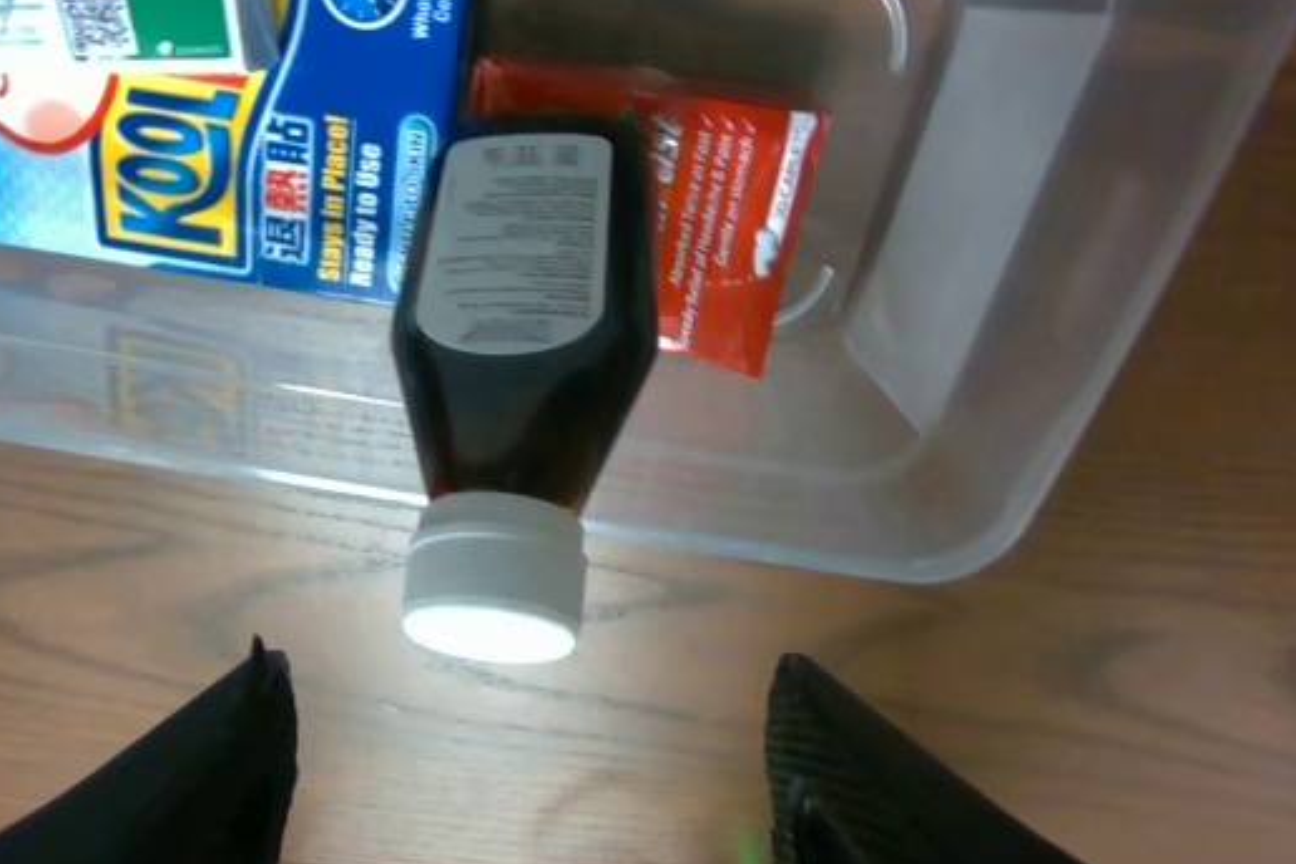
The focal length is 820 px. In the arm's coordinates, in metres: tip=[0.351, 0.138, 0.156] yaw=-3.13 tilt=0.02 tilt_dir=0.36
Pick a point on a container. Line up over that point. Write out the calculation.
Container: pixel (1043, 94)
Where the gripper would land: (535, 523)
Gap right in the image ~ 0.104 m
Gap up in the image ~ 0.063 m
Image right, in the arm's axes = (cos(yaw), sin(yaw)) = (cos(-3.13), sin(-3.13)) = (-1.000, -0.012)
Image up, in the arm's axes = (-sin(yaw), cos(yaw)) = (0.012, -1.000)
Move = gap right * image right + gap up * image up = 0.104 * (-1.000, -0.012) + 0.063 * (0.012, -1.000) = (-0.103, -0.064) m
Target = tip + move = (0.351, 0.138) + (-0.103, -0.064) = (0.248, 0.074) m
Distance to move = sqrt((-0.103)**2 + (-0.064)**2) = 0.121 m
Lined up to begin with (within 0.02 m)? 0.121 >= 0.02, so no
